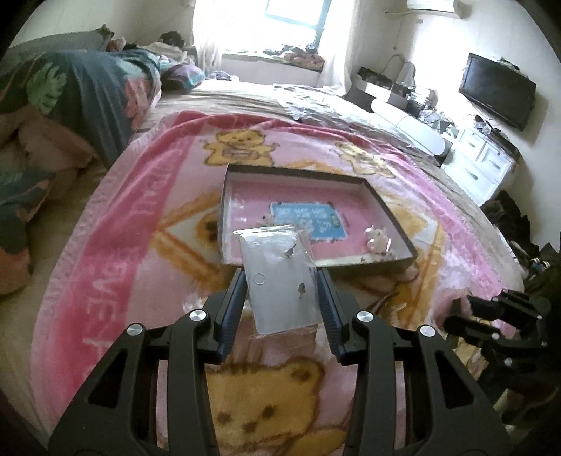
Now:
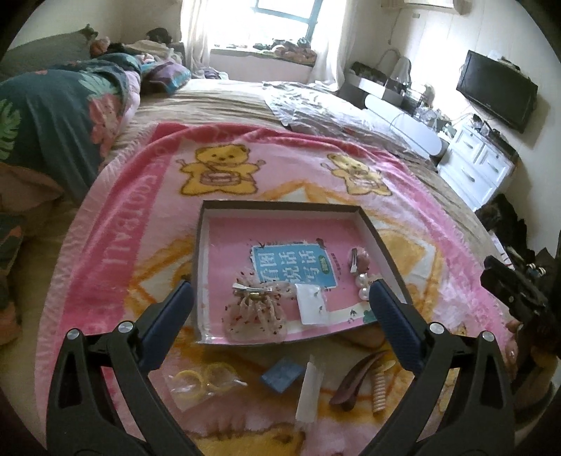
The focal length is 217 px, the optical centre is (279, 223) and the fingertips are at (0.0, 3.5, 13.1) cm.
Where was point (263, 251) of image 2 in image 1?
[280, 207]
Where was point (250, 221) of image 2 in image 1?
[268, 185]
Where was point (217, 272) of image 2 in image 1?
[239, 220]
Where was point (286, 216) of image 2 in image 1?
[300, 183]
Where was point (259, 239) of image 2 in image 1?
[276, 198]
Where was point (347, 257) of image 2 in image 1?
[356, 217]
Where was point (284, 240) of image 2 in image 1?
[298, 200]
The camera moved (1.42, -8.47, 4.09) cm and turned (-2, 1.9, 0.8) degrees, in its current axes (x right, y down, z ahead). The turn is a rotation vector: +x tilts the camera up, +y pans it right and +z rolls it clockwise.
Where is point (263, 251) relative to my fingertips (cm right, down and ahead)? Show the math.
Match in image 1: (280, 207)
Lens distortion: small
Without the rotation = (280, 207) rotated by (2, -1.9, -0.8) degrees = (273, 199)
Shift in y = 199 − 251 = -52 px
Pixels from centre = 199 − 223 = -24 px
Depth = (focal length × move down − pixels from centre × move ahead) / shift = (217 × (-8.47) − (-24) × 4.09) / (-52) = (-1837.99 − (-98.16)) / (-52) = -1739.83 / (-52) = 33.5 cm
Right of the camera = (x − centre x) × depth / focal length = (263 − 279) × 33.5 / 217 = -2.5 cm
Down from the camera = (y − centre y) × depth / focal length = (251 − 223) × 33.5 / 217 = 4.3 cm
From the fingertips = (right, down, depth) − fingertips = (-2.5, 4.3, 33.5) − (0.0, 3.5, 13.1) = (-2.5, 0.8, 20.4) cm
Between the fingers? no
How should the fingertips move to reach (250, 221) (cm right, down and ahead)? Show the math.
Match in image 1: (268, 185)
Lens distortion: small
Without the rotation = (268, 185) rotated by (2, -1.9, -0.8) degrees = (260, 177)
Shift in y = 177 − 221 = -44 px
Pixels from centre = 177 − 223 = -46 px
Depth = (focal length × move down − pixels from centre × move ahead) / shift = (217 × (-8.47) − (-46) × 4.09) / (-44) = (-1837.99 − (-188.14)) / (-44) = -1649.85 / (-44) = 37.5 cm
Right of the camera ≈ -5.2 cm
Down from the camera ≈ -0.4 cm
From the fingertips = (right, down, depth) − fingertips = (-5.2, -0.4, 37.5) − (0.0, 3.5, 13.1) = (-5.2, -3.9, 24.4) cm
Between the fingers? no
